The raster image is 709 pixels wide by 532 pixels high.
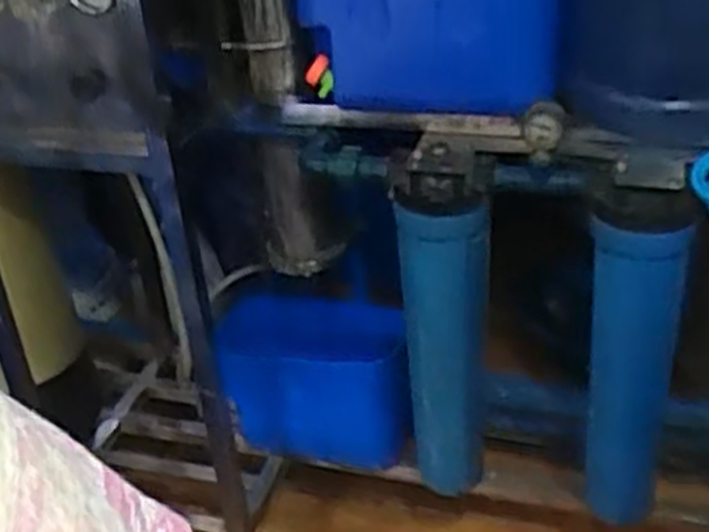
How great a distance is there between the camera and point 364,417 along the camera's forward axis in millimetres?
1593

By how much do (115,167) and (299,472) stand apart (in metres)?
0.81

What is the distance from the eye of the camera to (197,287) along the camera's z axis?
51.73 inches

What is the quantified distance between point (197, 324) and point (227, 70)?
14.09 inches

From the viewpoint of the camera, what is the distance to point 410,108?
4.138ft

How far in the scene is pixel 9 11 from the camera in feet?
3.94

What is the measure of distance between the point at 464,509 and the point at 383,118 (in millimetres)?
885

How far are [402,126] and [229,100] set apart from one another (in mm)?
263

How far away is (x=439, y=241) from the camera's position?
4.063 feet

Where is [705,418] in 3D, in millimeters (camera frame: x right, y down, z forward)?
(612, 266, 1682)

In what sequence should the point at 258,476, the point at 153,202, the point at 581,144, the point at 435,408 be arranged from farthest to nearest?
the point at 258,476 → the point at 435,408 → the point at 153,202 → the point at 581,144

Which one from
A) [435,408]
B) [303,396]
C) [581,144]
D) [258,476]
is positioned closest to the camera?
[581,144]

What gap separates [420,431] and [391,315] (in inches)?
8.64

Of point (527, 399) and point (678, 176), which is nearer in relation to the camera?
point (678, 176)

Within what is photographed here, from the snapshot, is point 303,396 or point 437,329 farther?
point 303,396

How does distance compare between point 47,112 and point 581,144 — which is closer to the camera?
point 581,144

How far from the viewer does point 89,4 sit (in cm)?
113.6

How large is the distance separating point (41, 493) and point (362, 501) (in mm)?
1653

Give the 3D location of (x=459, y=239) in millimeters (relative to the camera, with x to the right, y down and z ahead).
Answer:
(134, -34, 1224)

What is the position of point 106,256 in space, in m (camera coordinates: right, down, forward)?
(-0.579, -0.023, 2.217)

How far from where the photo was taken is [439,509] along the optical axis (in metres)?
1.87

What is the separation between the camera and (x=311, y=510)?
179.0 centimetres

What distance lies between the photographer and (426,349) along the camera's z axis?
4.527 feet
